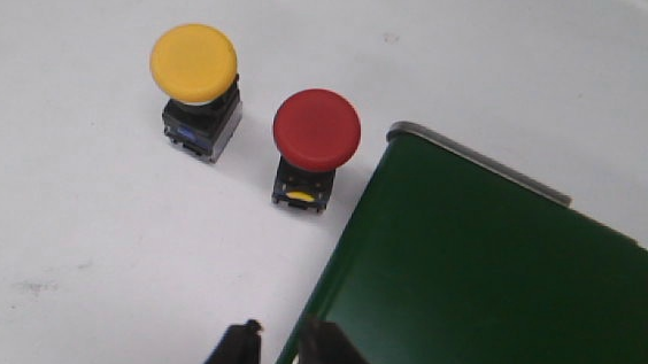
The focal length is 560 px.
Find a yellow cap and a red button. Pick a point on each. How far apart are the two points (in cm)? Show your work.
Yellow cap: at (194, 57), depth: about 25.1 cm
Red button: at (317, 130), depth: about 24.4 cm
Gap in the image plane: about 6.4 cm
Depth gap = 25.1 - 24.4 = 0.7 cm
Total distance = sqrt(gap in the image plane^2 + depth gap^2) = sqrt(6.4^2 + 0.7^2) = 6.4 cm
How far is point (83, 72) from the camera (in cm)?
33.0
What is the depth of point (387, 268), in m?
0.235
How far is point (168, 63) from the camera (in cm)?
24.9
